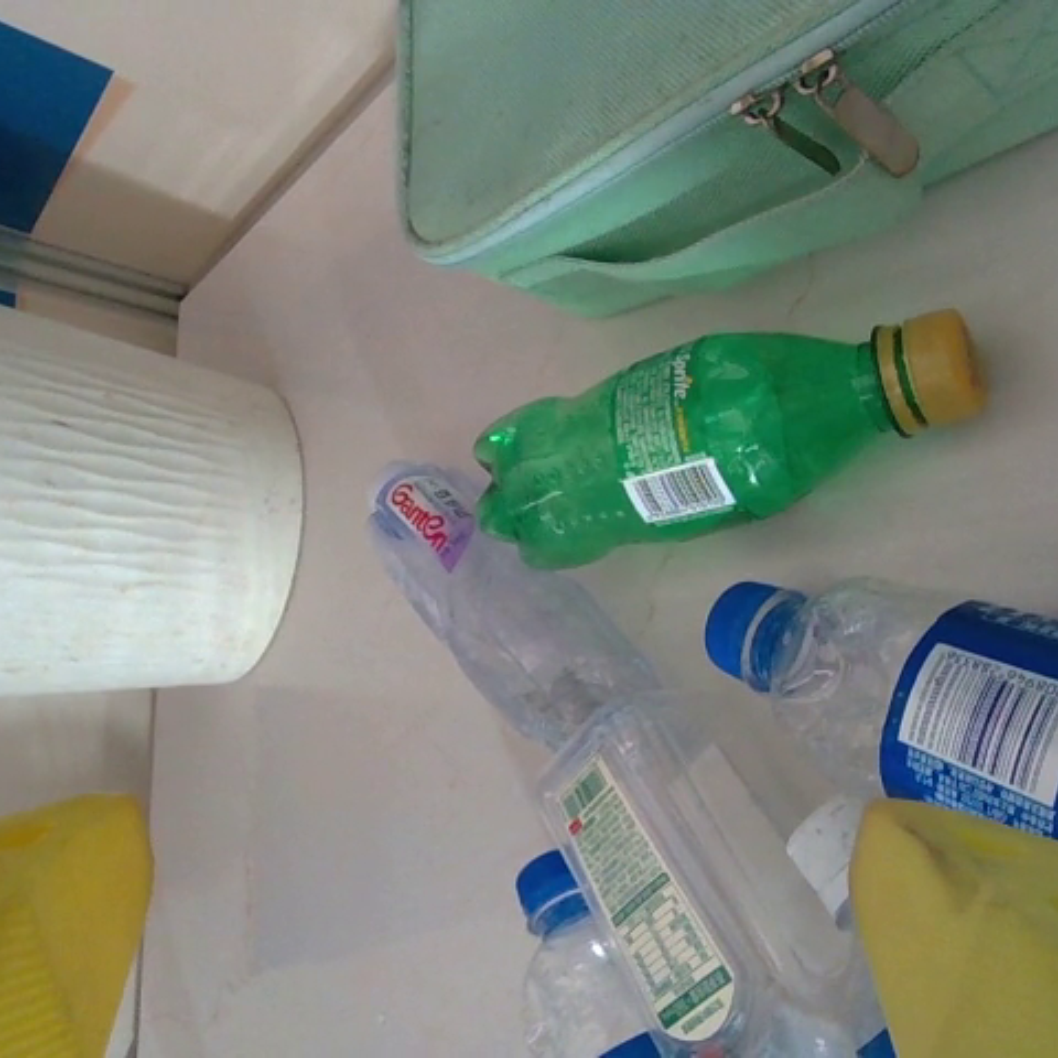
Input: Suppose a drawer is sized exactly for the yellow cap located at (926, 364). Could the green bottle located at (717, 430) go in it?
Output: No.
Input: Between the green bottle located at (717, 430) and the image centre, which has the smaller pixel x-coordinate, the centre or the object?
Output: The centre.
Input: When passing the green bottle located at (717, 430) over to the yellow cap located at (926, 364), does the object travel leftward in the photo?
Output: No.
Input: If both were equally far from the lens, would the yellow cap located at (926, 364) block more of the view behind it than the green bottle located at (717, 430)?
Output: No.
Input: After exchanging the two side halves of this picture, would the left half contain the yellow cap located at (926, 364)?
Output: Yes.
